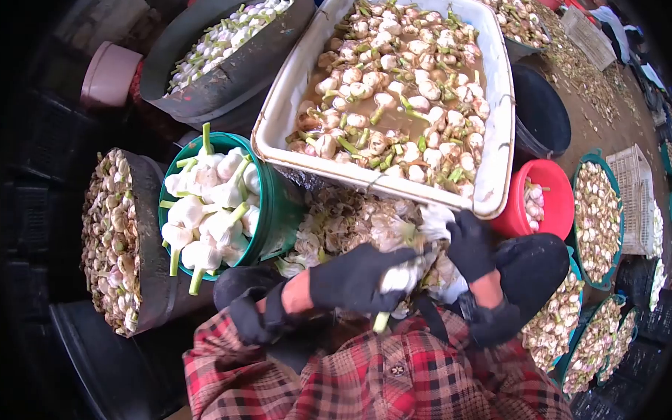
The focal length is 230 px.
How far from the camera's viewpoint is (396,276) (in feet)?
0.82

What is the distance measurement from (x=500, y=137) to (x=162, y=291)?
845 millimetres

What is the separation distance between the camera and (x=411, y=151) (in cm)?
43.5

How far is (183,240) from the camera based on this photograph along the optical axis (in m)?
0.39

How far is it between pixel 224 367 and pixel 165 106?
594 mm

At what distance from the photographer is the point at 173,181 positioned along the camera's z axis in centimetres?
40.9

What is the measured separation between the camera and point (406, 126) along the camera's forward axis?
0.47 meters

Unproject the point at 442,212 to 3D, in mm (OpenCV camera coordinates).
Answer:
(171, 4, 335)

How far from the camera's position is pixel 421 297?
0.42 metres

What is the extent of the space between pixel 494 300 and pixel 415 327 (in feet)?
0.52

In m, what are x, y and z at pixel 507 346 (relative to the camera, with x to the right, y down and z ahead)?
(0.251, 0.202, 0.216)

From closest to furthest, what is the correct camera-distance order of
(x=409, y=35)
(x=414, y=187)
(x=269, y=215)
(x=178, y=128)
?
(x=414, y=187), (x=269, y=215), (x=409, y=35), (x=178, y=128)

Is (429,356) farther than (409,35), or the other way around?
(409,35)

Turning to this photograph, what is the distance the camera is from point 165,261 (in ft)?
1.37

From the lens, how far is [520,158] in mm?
468

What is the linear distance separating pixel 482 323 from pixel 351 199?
44.2 centimetres

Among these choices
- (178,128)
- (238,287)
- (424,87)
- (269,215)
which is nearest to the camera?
(238,287)

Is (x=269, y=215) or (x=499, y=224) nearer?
(x=269, y=215)

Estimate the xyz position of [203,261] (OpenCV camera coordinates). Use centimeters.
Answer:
(-24.0, 9.0, 35.2)

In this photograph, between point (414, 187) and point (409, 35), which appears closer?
point (414, 187)

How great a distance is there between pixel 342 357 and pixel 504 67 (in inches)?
26.76

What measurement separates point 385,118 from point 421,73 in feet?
0.55

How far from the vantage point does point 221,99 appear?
0.43 m
